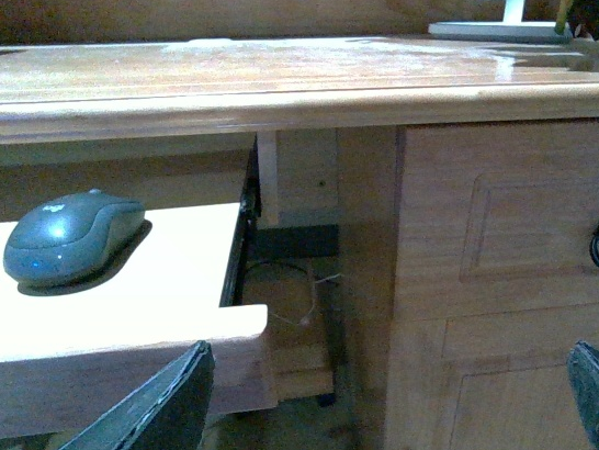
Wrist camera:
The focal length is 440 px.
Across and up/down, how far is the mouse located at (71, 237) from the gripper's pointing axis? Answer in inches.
Left by 6.5 inches / down by 1.6 inches
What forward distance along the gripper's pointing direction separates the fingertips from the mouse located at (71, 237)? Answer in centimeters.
14.0 centimeters
